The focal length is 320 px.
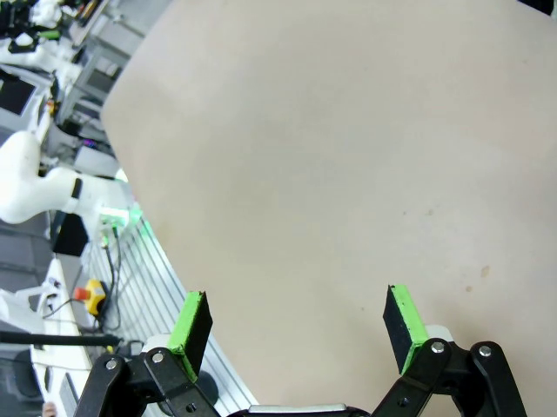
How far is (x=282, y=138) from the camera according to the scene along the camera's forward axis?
15.77 inches

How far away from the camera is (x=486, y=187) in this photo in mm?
252

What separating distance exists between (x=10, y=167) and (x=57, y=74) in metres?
1.557

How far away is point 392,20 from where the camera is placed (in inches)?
13.40

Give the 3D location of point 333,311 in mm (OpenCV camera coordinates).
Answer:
(57, 99, 315)

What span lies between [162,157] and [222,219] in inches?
8.56

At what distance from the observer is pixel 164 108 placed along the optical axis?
0.590 m

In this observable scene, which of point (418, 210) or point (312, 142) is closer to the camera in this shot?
point (418, 210)

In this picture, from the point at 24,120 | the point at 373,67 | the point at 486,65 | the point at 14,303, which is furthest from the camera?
the point at 24,120

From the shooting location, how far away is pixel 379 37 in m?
0.347

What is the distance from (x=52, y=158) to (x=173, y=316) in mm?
1934

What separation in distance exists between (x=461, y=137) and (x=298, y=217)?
200 mm

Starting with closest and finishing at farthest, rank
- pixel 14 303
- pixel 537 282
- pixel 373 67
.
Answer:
pixel 537 282
pixel 373 67
pixel 14 303

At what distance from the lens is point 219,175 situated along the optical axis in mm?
451

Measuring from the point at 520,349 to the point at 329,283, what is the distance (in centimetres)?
20.7

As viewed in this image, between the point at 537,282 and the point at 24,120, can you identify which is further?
the point at 24,120

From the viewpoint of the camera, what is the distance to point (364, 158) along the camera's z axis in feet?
1.086

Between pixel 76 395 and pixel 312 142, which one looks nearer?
pixel 312 142

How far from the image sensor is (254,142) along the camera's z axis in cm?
42.6

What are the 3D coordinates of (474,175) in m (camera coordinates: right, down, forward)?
(0.187, -0.040, 0.261)

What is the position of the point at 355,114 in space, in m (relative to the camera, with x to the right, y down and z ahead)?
(0.089, -0.119, 0.347)

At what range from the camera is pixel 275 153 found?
15.80 inches

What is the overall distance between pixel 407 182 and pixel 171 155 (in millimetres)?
407
